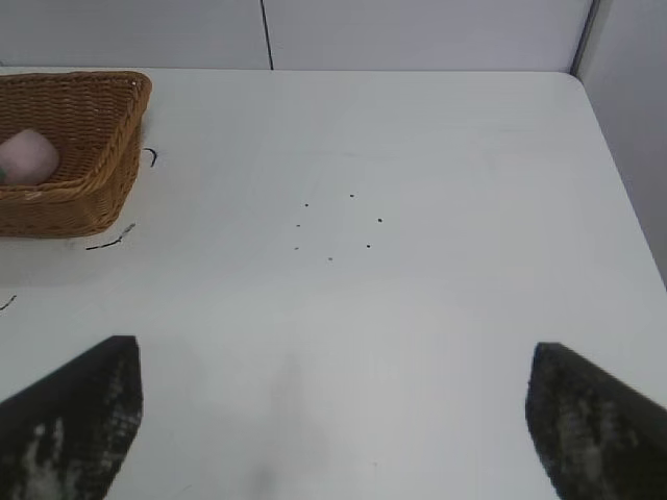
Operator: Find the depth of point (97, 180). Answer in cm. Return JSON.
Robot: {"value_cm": 44.2}
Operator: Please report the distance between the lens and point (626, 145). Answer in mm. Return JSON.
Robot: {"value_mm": 587}
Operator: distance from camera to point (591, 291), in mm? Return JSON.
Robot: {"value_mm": 441}
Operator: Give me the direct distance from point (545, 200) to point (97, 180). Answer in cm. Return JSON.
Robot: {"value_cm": 40.3}
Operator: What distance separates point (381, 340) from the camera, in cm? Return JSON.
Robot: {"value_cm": 41.4}
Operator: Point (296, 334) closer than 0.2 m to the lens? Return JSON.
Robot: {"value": false}
